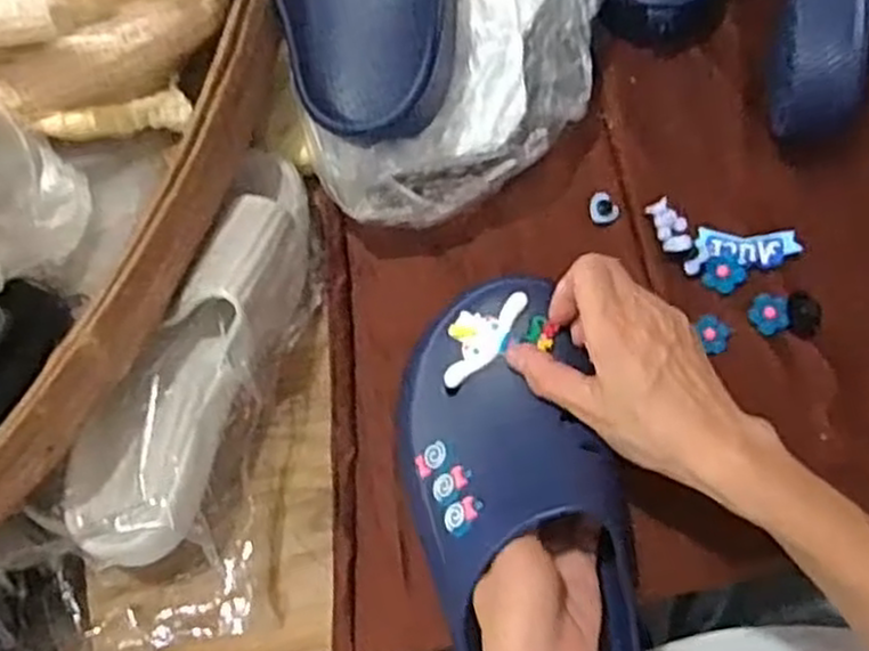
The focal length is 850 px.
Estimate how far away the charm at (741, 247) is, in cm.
53.3
